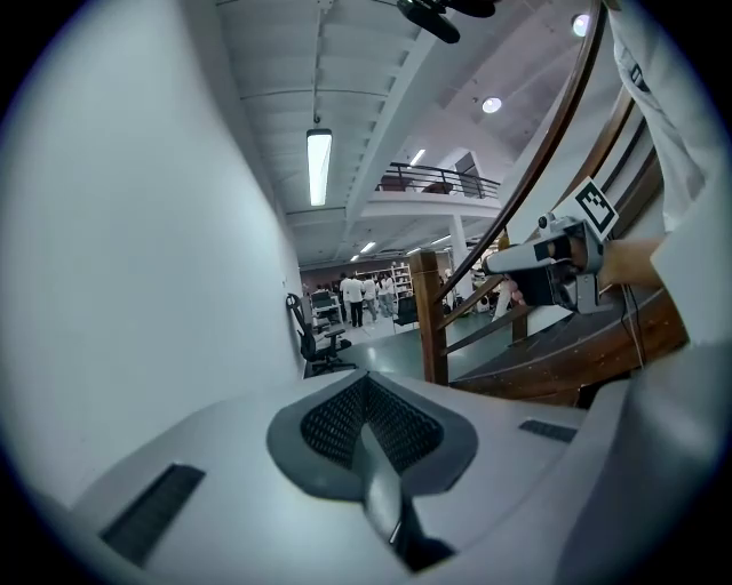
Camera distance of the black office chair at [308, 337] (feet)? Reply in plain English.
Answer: The camera is separated from the black office chair at [308, 337] by 6.3 feet.
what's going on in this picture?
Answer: a fisheye view of a big indoor workspace shows a person's arm by a wooden staircase holding a device with a square marker on it, with a group of people standing in the background.
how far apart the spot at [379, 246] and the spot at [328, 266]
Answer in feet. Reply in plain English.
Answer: Taking depth into account, the spot at [379, 246] and the spot at [328, 266] are 5.8 feet apart.
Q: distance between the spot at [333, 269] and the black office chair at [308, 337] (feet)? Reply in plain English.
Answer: Going straight from the spot at [333, 269] to the black office chair at [308, 337] covers 12.7 feet.
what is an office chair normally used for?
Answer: sitting at a desk
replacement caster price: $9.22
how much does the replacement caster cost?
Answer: the replacement caster costs $9.22.
